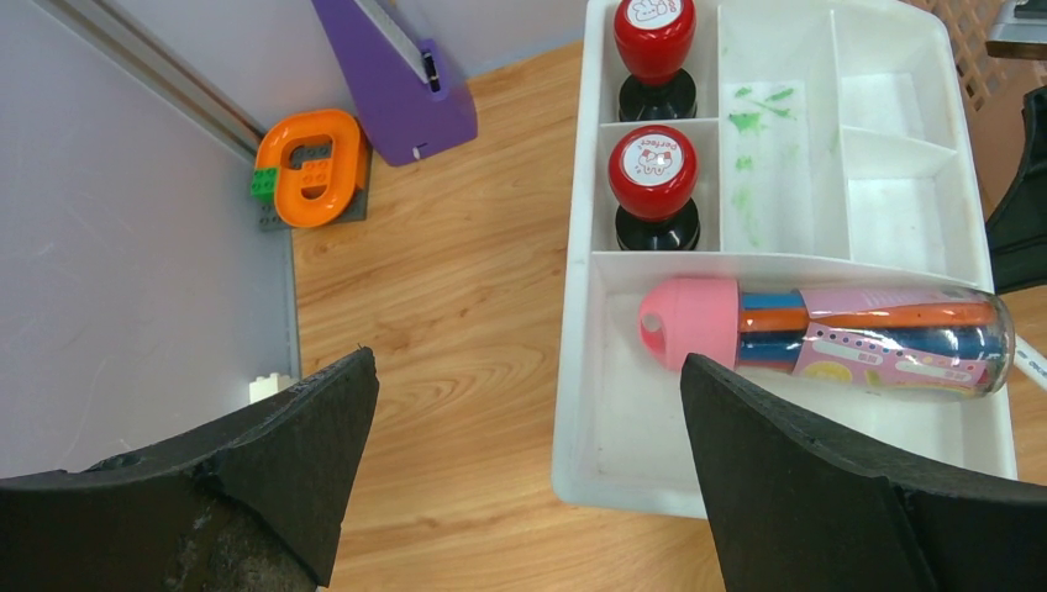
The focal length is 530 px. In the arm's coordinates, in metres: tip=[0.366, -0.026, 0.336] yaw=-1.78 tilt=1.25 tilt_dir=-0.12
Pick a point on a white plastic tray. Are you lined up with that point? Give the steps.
White plastic tray: at (805, 231)
Where the gripper would land if lowered straight down: (568, 399)
Gap right in the image ≈ 0.111 m
Gap up in the image ≈ 0.088 m
Image right, in the arm's axes = (cos(yaw), sin(yaw)) = (cos(-1.78), sin(-1.78)) = (-0.208, -0.978)
Image up, in the arm's axes = (-sin(yaw), cos(yaw)) = (0.978, -0.208)
Move = gap right · image right + gap up · image up = 0.111 · (-0.208, -0.978) + 0.088 · (0.978, -0.208) = (0.063, -0.127) m
Goal = tip + move = (0.366, -0.026) + (0.063, -0.127) = (0.429, -0.153) m
Length of the move = √(0.063² + (-0.127)²) = 0.142 m
Lined up (within 0.02 m)? 0.142 ≥ 0.02, so no
